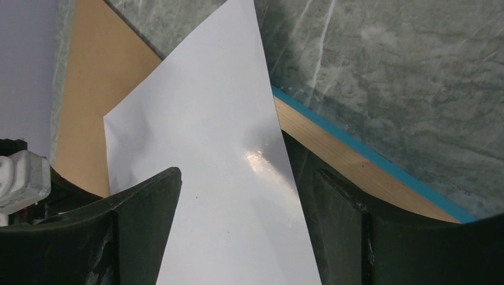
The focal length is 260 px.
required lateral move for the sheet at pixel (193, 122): Left.
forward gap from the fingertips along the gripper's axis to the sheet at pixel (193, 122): 7 centimeters.
